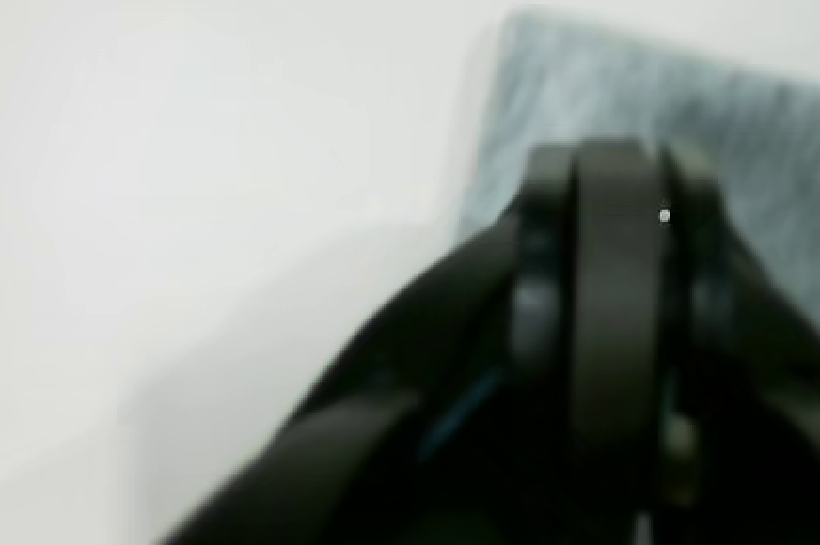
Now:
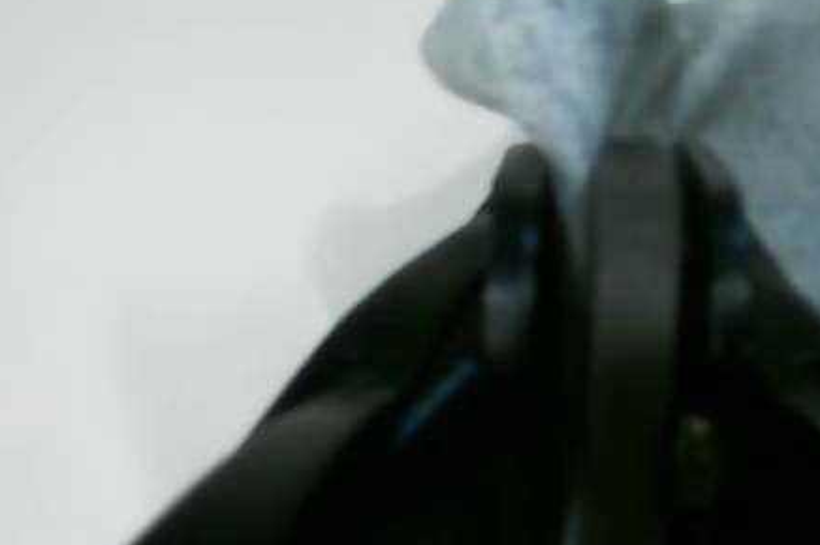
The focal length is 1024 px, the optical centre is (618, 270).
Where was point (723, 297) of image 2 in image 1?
on the gripper
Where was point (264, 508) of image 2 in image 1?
on the gripper
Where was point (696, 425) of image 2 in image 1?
on the gripper
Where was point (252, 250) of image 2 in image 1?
hidden
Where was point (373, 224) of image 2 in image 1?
hidden
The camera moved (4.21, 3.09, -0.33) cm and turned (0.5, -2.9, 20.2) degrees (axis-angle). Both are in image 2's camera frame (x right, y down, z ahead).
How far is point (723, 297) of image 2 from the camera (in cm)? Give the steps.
Match in image 1: it moves with the camera, so can't triangulate
Depth: about 9.7 cm
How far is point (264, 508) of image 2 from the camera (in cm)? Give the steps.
Match in image 1: it moves with the camera, so can't triangulate
Depth: about 6.9 cm
